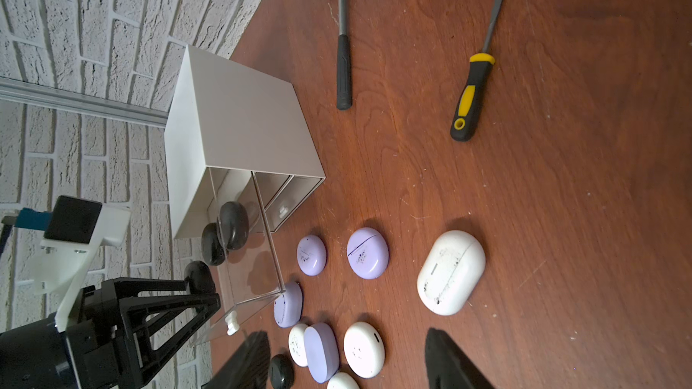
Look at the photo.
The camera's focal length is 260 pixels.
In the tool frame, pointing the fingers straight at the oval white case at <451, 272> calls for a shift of 7.6 centimetres to the right and 4.4 centimetres down.
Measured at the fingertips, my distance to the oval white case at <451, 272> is 12.4 centimetres.
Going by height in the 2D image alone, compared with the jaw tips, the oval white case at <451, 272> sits higher.
